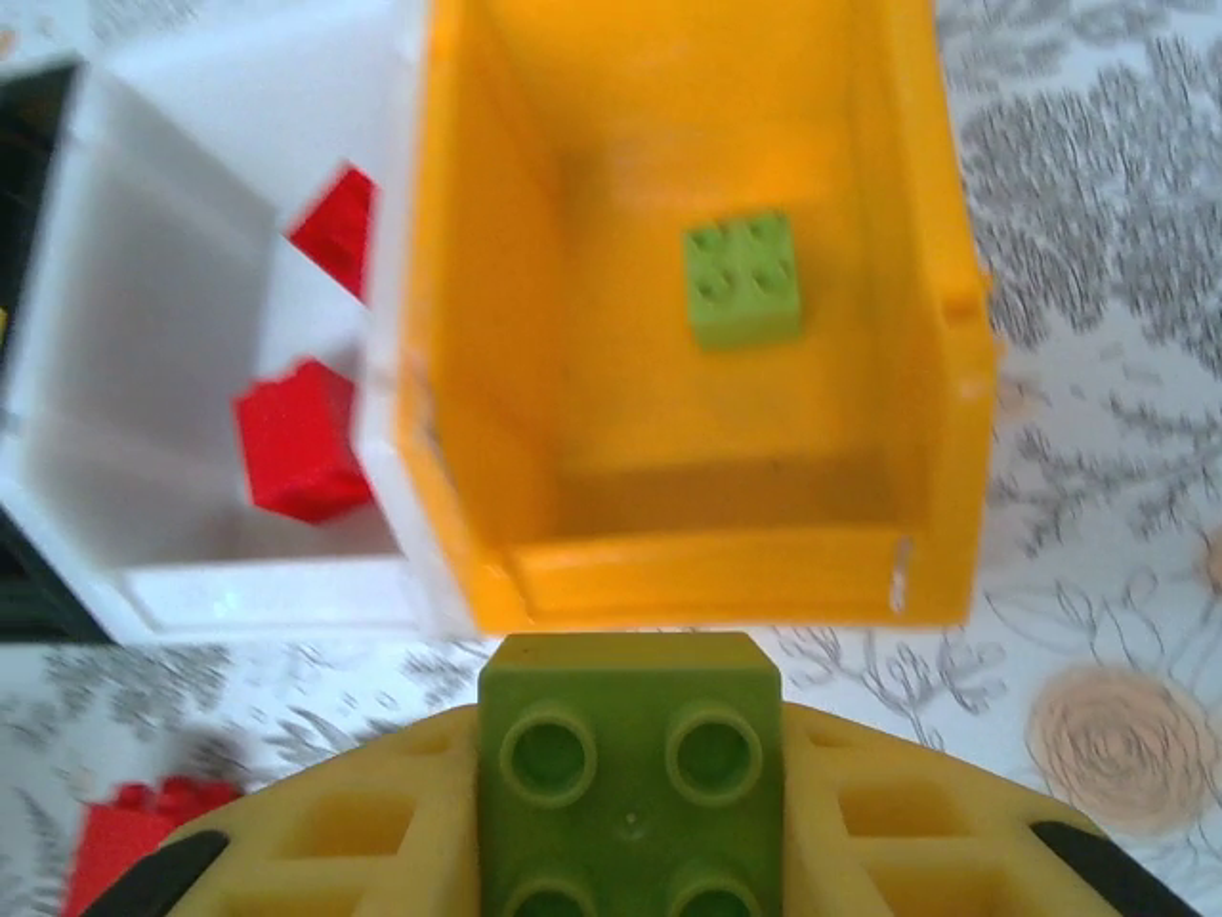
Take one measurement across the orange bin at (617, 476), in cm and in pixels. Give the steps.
Actual span: about 12.1 cm
Edge pixels: (407, 316), (986, 316)
Span in pixels = 986 - 407 = 579 px
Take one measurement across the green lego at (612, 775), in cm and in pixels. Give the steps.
Actual span: about 3.2 cm
Edge pixels: (480, 775), (781, 775)
Span in pixels = 781 - 480 = 301 px
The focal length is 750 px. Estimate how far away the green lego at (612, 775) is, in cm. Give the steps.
Distance from the camera = focal length * actual span / span in pixels = 750 * 3.2 / 301 = 8.0 cm
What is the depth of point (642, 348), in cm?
23.6
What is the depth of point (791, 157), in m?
0.241
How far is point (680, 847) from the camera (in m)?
0.078
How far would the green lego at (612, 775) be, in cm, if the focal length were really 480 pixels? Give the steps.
Distance from the camera = focal length * actual span / span in pixels = 480 * 3.2 / 301 = 5.1 cm
